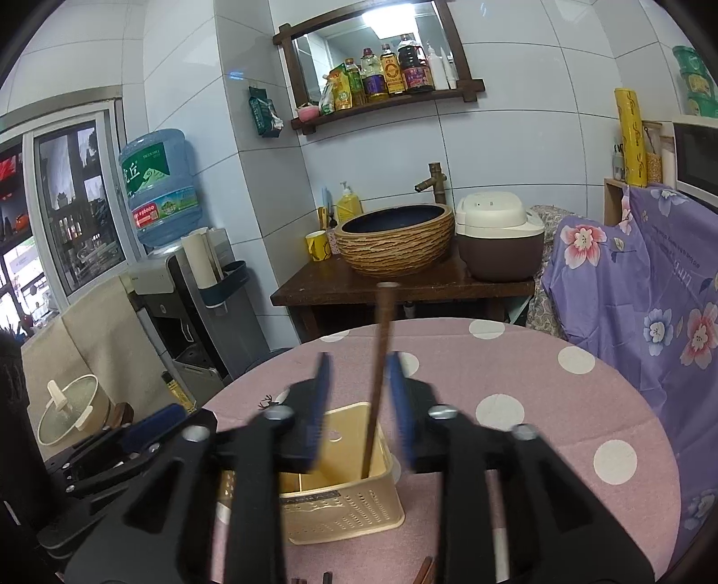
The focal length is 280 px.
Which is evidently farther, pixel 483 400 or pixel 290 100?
pixel 290 100

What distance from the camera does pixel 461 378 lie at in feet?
1.297

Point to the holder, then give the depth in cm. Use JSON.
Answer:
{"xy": [346, 508], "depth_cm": 16.4}

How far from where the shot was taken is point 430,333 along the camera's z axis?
1.710 feet

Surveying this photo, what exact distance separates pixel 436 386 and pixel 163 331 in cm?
99.1

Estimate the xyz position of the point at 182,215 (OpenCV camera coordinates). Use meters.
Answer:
(-0.576, -0.242, 0.742)

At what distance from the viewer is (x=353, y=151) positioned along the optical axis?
1.021 meters

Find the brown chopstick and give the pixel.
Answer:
[380,359]

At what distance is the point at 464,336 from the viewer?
48.6cm

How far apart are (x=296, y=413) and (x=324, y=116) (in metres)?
1.081

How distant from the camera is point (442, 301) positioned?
2.273 feet

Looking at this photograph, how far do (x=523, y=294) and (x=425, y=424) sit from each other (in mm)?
660

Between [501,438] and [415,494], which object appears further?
[415,494]

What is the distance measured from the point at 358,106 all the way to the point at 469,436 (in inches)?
41.43

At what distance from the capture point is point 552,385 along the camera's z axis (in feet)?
1.053

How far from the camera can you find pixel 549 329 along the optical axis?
603 millimetres

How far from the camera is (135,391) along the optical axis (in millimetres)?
746

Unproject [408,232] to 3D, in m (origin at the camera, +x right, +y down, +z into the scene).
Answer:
(0.126, -0.146, 0.693)

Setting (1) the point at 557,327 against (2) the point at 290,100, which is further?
(2) the point at 290,100
